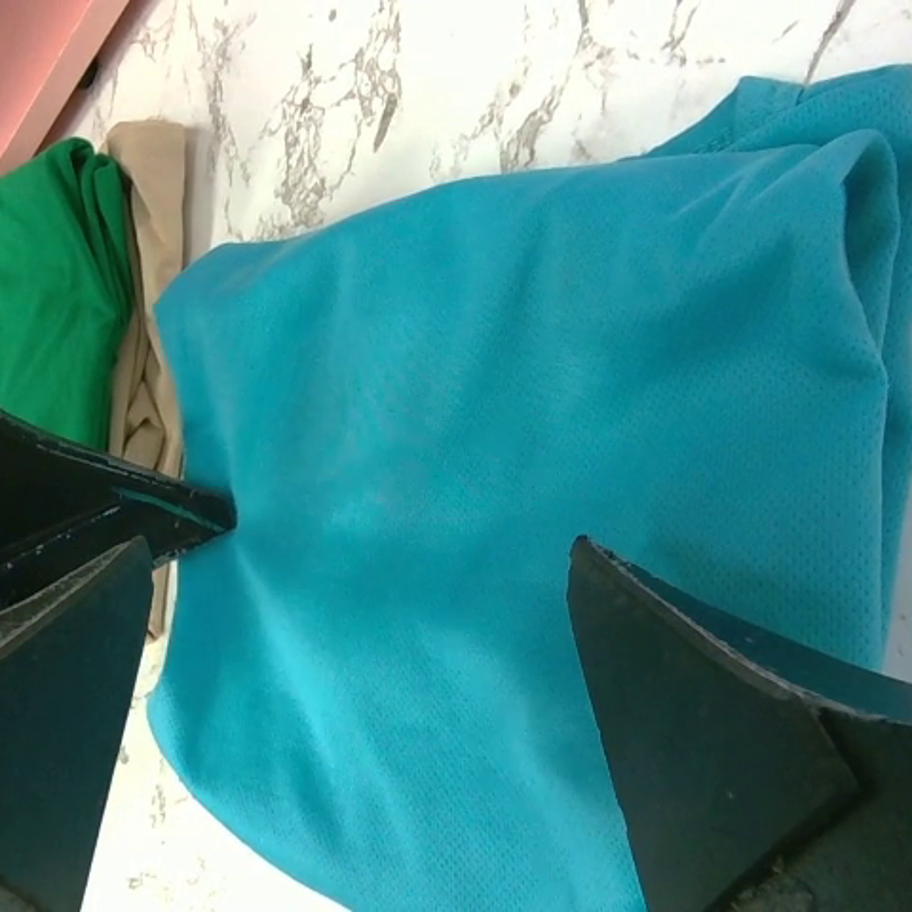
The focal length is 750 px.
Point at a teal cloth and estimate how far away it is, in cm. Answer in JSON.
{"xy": [648, 356], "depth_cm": 16.5}
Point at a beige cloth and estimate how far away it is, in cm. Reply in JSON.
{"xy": [147, 147], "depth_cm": 31.9}
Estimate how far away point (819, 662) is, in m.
0.09
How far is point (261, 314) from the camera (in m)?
0.24
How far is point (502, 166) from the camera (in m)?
0.23
